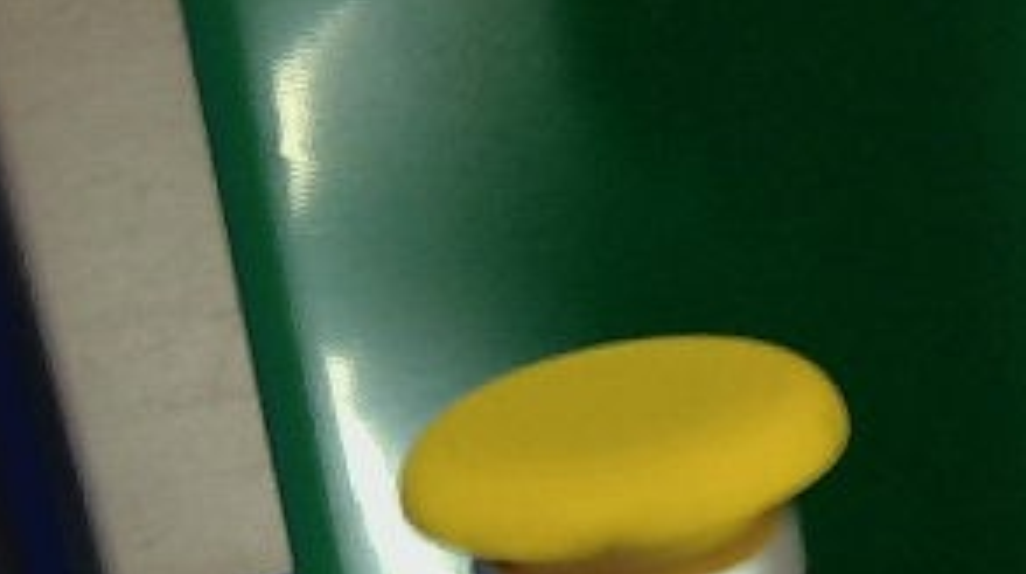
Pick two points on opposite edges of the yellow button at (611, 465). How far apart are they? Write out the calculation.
True size ≈ 4.2 cm
Opposite edges: (416, 521), (843, 399)
Size in the image = √((843 - 416)² + (521 - 399)²) = 444 px
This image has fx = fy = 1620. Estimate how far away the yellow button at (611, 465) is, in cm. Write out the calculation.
Distance from the camera = focal length · true size / size in the image = 1620 · 4.2 / 444 = 15.3 cm
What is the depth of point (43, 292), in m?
0.365
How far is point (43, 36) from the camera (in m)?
0.351
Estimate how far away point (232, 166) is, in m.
0.287
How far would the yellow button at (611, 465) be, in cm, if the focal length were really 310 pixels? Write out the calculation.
Distance from the camera = focal length · true size / size in the image = 310 · 4.2 / 444 = 2.9 cm
